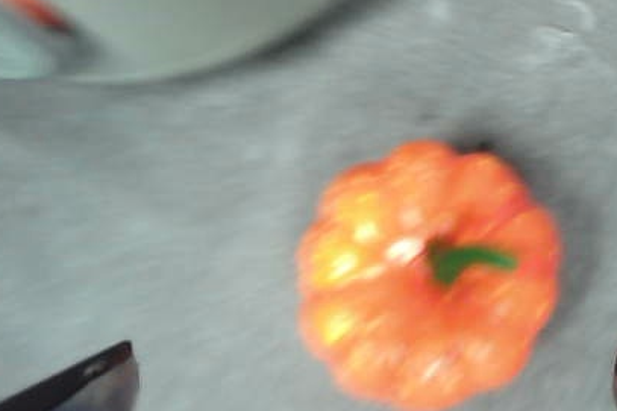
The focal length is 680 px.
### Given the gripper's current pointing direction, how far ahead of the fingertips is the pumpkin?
61 mm

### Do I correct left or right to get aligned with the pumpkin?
right

